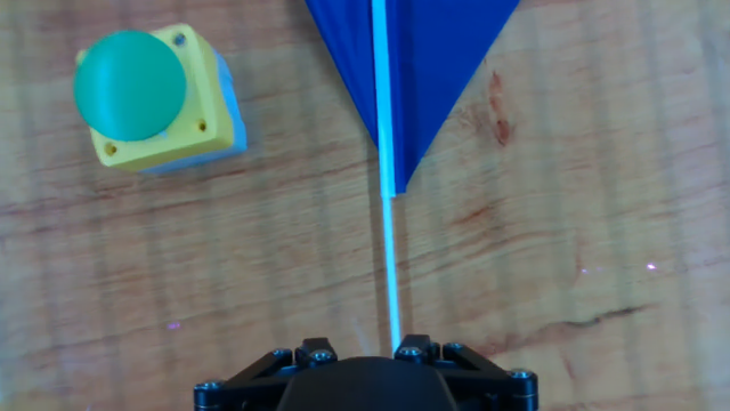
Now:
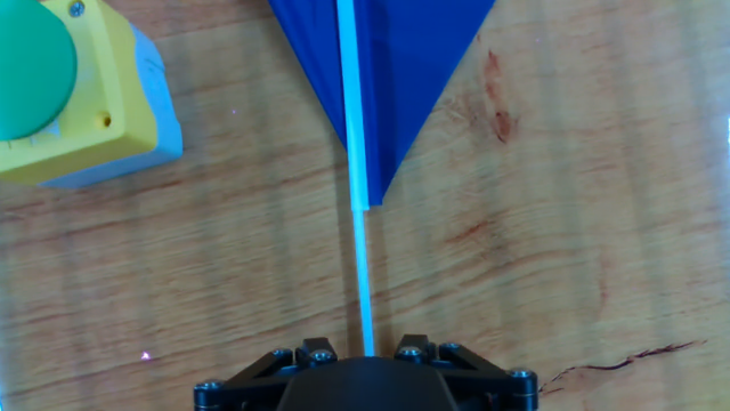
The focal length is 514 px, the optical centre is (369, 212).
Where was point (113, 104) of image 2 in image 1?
[208, 114]
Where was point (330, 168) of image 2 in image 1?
[364, 162]
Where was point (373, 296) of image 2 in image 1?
[397, 264]
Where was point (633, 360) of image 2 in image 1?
[601, 318]
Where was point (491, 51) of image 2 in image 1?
[494, 72]
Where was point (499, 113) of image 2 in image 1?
[499, 121]
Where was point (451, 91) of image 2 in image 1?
[462, 103]
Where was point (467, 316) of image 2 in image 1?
[470, 282]
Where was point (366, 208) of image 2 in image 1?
[393, 195]
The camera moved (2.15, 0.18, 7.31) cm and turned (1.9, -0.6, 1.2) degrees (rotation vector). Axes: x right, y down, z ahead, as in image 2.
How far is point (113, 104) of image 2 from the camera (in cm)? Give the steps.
Match in image 1: (208, 114)
Lens distortion: small
Without the rotation = (208, 114) rotated by (-1.9, 0.6, -1.2) degrees = (213, 135)
Disparity in x = 213 − 113 = 100 px
Pixels from centre = 213 − 369 = -156 px
Depth = (focal length × move right − pixels from centre × move ahead) ÷ disparity = (514 × 2.15 − (-156) × 7.31) ÷ 100 = (1105.1 − (-1140.36)) ÷ 100 = 2245.46 ÷ 100 = 22.5 cm
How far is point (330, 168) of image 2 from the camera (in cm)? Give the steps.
Match in image 1: (364, 162)
Lens distortion: small
Without the rotation = (364, 162) rotated by (-1.9, 0.6, -1.2) degrees = (369, 179)
Disparity in x = 369 − 330 = 39 px
Pixels from centre = 369 − 369 = 0 px
Depth = (focal length × move right − pixels from centre × move ahead) ÷ disparity = (514 × 2.15 − 0 × 7.31) ÷ 39 = (1105.1 − 0) ÷ 39 = 1105.1 ÷ 39 = 28.3 cm
